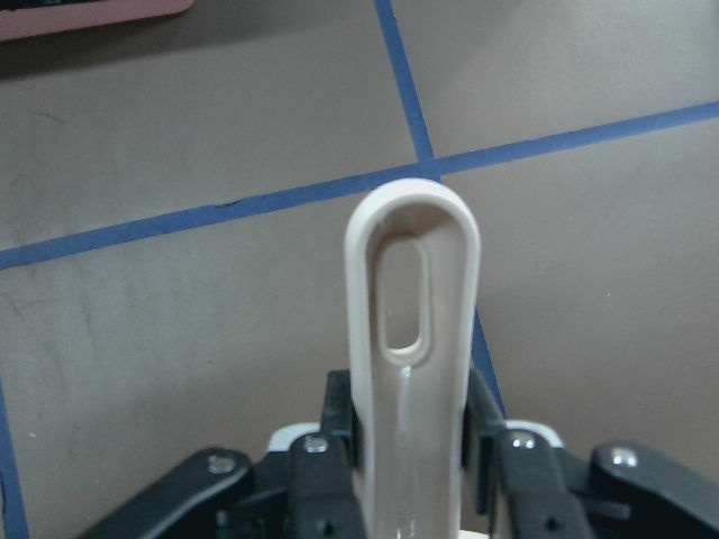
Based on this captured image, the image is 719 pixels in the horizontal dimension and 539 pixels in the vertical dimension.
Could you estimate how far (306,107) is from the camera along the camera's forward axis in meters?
0.286

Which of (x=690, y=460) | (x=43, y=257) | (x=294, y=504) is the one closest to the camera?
(x=294, y=504)

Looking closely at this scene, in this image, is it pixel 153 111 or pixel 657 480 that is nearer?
pixel 657 480

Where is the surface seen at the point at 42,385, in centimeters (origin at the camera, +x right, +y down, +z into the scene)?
(-15.7, 5.7, 25.1)

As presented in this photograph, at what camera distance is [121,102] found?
10.79 inches

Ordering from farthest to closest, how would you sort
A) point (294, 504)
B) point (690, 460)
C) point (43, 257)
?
point (690, 460) > point (43, 257) > point (294, 504)

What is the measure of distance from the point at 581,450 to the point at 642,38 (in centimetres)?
24.5

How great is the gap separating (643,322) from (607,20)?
0.182 m

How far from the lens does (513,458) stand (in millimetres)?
105

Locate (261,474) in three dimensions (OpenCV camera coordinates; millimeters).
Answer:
(-22, 43, 109)

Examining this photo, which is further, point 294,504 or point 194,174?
point 194,174

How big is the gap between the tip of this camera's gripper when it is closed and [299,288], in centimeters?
12.6

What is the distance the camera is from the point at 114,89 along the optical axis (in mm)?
274

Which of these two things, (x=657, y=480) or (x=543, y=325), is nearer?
(x=657, y=480)

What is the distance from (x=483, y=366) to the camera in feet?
0.917

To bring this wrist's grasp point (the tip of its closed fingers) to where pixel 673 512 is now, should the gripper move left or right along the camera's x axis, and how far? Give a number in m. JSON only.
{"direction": "right", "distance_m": 0.041}

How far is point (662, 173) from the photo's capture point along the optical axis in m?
0.307

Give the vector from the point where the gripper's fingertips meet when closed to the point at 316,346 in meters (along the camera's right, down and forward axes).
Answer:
(-0.038, 0.002, 0.110)

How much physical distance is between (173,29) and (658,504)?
0.983 feet

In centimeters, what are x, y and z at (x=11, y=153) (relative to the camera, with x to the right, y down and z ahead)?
(-18.0, -5.8, 26.4)

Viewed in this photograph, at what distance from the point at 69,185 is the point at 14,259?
0.147 feet

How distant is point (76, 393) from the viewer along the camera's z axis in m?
0.253

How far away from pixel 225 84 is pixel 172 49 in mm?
34

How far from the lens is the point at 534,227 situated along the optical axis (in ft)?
0.961

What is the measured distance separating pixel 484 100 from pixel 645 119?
0.323 ft

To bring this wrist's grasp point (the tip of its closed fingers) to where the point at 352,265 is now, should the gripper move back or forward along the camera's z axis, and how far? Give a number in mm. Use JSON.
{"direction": "back", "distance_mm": 29}

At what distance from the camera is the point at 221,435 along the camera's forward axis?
0.259 metres
